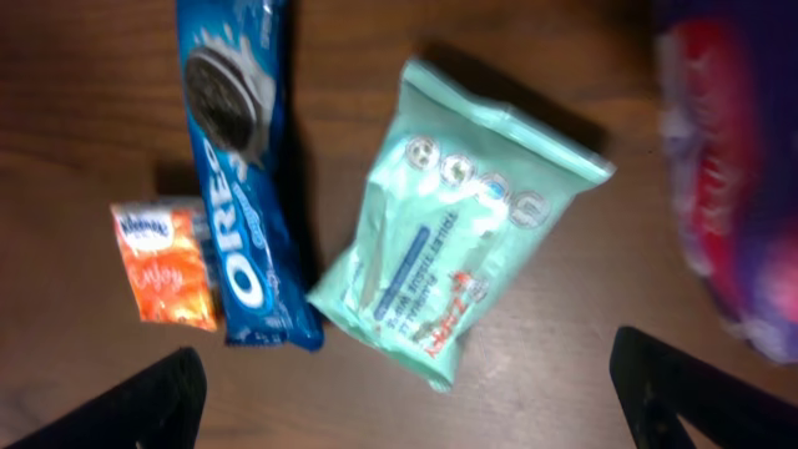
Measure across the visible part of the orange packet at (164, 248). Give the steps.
Physical span: about 6.9 cm
Opposite edges: (157, 202), (176, 322)
Span in the image = sqrt((176 - 157)^2 + (322 - 202)^2) = 121 px
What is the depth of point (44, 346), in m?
0.335
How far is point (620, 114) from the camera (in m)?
0.157
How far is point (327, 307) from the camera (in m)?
0.199
